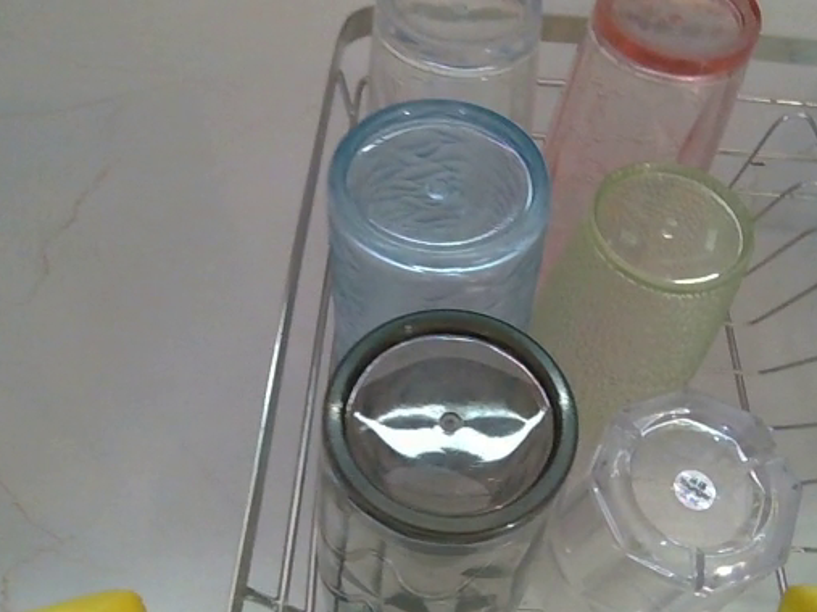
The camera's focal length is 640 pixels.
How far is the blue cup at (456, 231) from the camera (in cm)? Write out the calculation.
Real span ≈ 6.1 cm
Edges: (329, 234), (545, 229)
Span in the image = √((545 - 329)² + (234 - 229)²) = 216 px
Depth = focal length × real span / span in the image = 640 × 6.1 / 216 = 18.1 cm
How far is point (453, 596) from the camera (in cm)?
16.5
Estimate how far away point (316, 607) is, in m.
0.279
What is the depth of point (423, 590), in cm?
16.3
